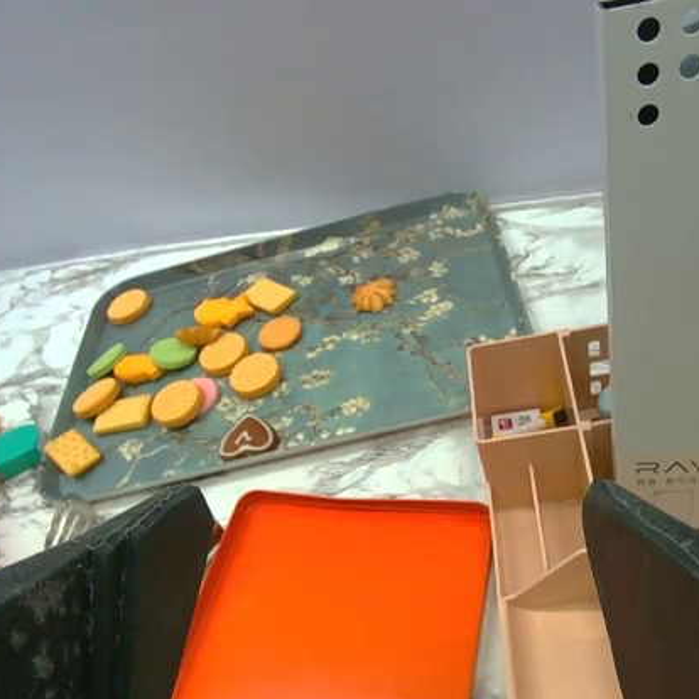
Question: To put the teal block @ [10, 455] where the tray @ [363, 375] is, should it go right or left in the photo?
Answer: right

Question: To bring the round orange cookie @ [176, 406] to the tray @ [363, 375], should the robot move it toward the left or the right side of the image?
Answer: right

Question: Is the round orange cookie @ [176, 406] too wide for gripper fingers that max out at 10 cm? Reply YES or NO.
Answer: NO

